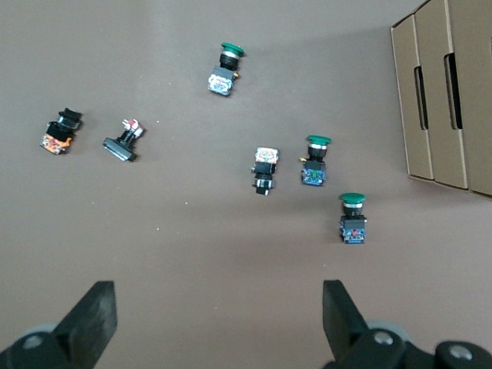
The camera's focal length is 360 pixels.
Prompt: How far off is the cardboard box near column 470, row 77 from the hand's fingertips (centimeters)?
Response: 37.0

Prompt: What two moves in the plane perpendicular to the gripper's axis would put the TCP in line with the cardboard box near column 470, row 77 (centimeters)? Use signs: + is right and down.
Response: (26.0, -12.5)

